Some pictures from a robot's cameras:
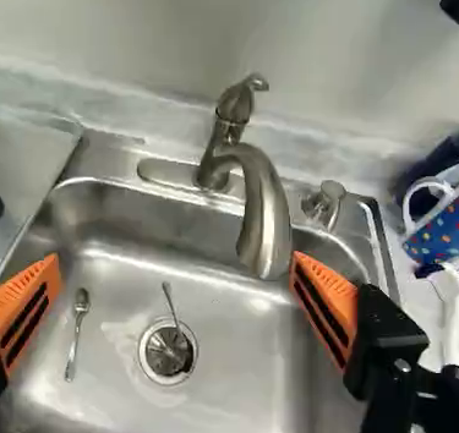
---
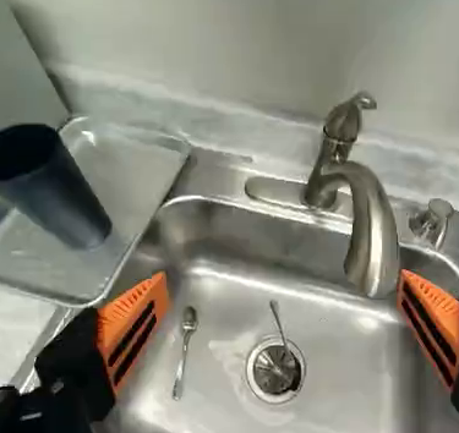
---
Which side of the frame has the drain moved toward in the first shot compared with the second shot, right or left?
left
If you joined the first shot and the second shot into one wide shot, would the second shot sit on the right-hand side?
no
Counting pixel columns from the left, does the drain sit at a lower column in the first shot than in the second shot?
yes
